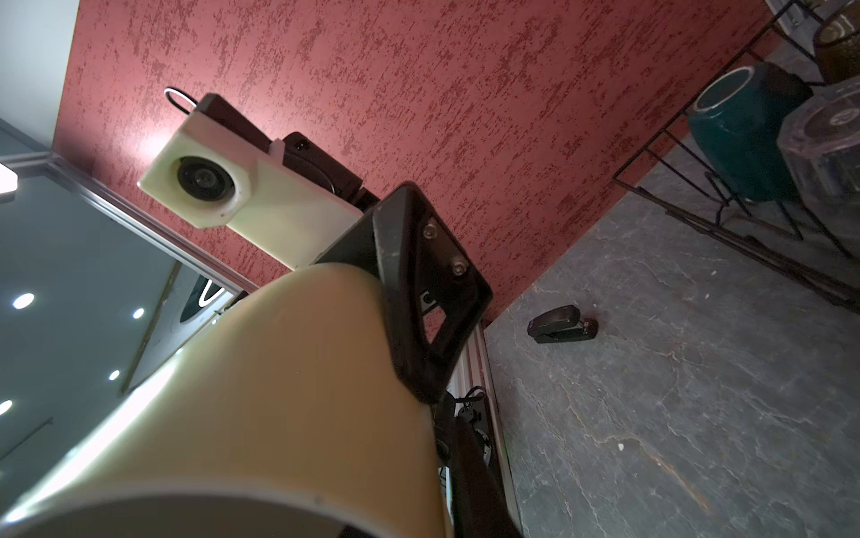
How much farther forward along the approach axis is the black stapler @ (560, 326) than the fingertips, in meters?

The black stapler @ (560, 326): 0.299m.

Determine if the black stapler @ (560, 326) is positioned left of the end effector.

no

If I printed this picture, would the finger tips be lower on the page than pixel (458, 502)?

No.

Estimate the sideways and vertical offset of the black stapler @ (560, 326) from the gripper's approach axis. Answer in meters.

Shift 0.197m right and 0.188m down.

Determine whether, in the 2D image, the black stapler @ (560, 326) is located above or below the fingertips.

The black stapler @ (560, 326) appears above the fingertips in the 2D image.

